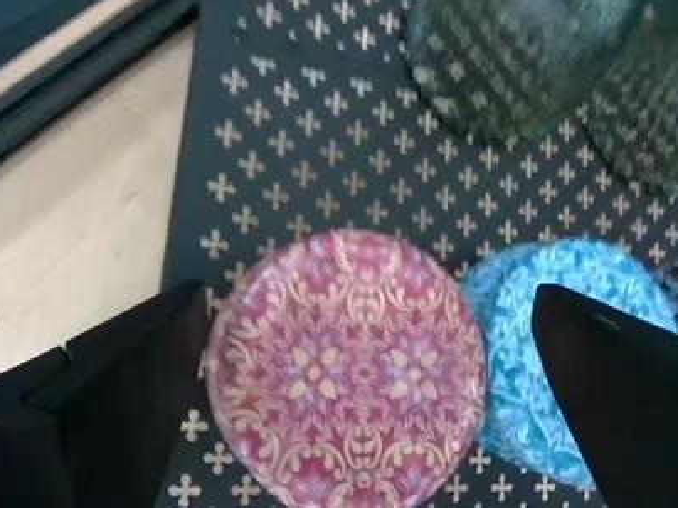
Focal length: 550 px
The TCP must translate sideways to align with the pink cup at pixel (347, 365), by 0.4 cm to the left.
In the gripper frame, the vertical correction needed to align with the pink cup at pixel (347, 365) is 1.5 cm down.
